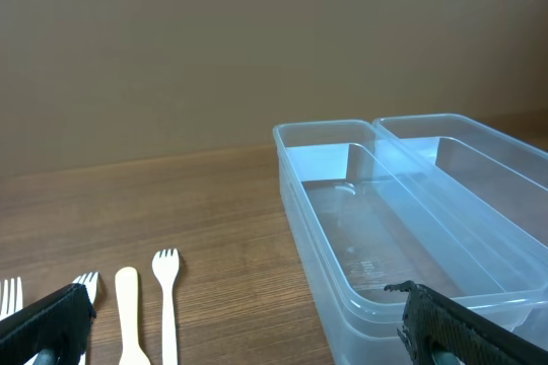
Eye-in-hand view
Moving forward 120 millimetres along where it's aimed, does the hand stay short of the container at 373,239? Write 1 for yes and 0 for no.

1

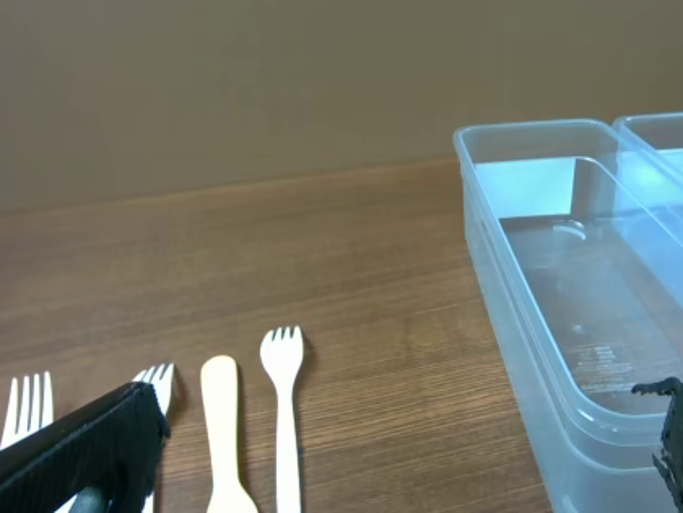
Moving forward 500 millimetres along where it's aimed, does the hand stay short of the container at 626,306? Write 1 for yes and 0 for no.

0

